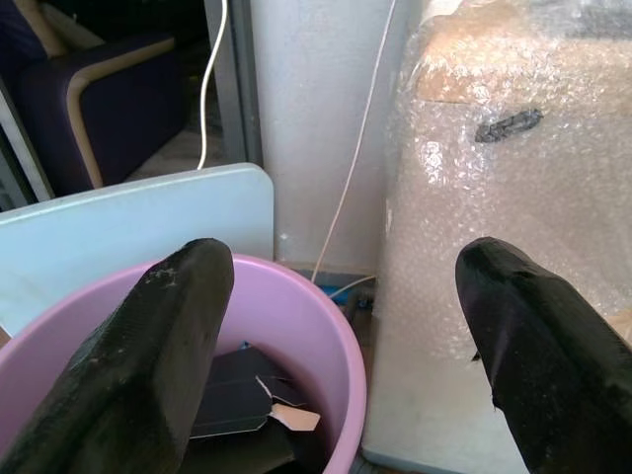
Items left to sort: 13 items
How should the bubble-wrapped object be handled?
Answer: Gently, without tearing the wrap.
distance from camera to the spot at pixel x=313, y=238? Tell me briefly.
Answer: 106.4 centimetres from the camera.
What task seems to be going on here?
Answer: The gripper seems to be putting something into the pink bin or taking something out of it.
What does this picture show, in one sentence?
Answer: Two dark gripper fingers reach over a pink round bin with black pieces inside, next to a bubble-wrapped object and a pale wall.
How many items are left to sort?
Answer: 13 items
